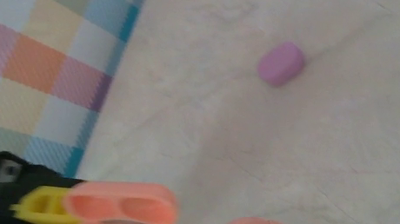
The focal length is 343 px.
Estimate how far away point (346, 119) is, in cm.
37.0
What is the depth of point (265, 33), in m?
0.484
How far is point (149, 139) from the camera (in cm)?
56.2
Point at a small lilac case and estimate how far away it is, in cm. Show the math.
Position in the image: (280, 62)
Edges: (261, 78), (301, 50)
Apparent span = sqrt((301 - 261)**2 + (78 - 50)**2) = 49 px
True span ~ 5.9 cm
Depth = focal length * true span / apparent span = 343 * 5.9 / 49 = 41.3 cm
